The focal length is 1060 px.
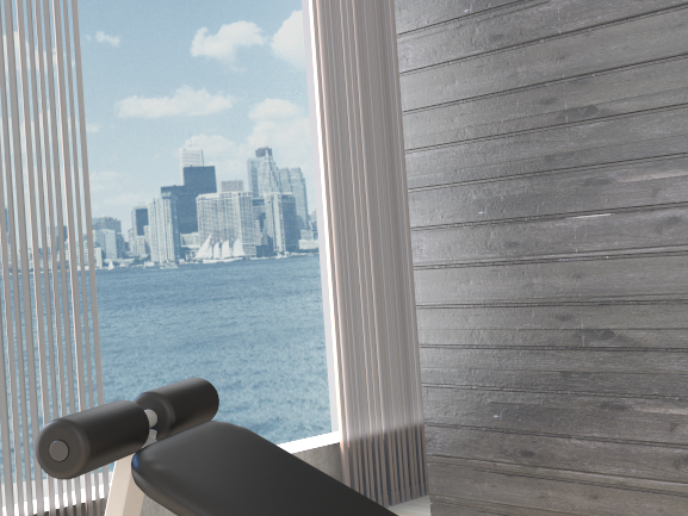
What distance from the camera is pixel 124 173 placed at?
3186cm

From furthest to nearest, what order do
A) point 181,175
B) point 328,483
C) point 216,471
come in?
point 181,175 → point 328,483 → point 216,471

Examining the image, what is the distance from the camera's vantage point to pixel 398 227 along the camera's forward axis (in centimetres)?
404

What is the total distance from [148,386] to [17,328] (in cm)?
2957

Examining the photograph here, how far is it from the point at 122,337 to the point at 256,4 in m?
11.0

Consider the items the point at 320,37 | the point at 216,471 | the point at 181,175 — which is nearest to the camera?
the point at 216,471

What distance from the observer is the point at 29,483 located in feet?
9.87

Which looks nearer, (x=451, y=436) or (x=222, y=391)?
(x=451, y=436)

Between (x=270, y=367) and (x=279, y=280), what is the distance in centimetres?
269

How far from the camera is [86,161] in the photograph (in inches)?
125

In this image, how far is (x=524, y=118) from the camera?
3056mm

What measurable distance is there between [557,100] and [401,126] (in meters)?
1.17

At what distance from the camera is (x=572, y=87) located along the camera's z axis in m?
2.92

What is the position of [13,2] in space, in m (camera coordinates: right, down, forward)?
(-9.68, -7.49, 31.29)

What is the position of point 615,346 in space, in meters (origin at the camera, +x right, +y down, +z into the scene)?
(0.74, 0.24, 2.87)

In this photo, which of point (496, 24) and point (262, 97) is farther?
point (262, 97)

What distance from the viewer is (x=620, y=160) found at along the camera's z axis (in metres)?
2.82

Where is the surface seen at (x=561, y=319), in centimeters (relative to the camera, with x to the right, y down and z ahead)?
(62, 18, 300)

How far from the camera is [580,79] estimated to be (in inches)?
114

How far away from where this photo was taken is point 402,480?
3.99 m

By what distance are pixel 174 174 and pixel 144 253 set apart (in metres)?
2.53

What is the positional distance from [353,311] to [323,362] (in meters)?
29.4
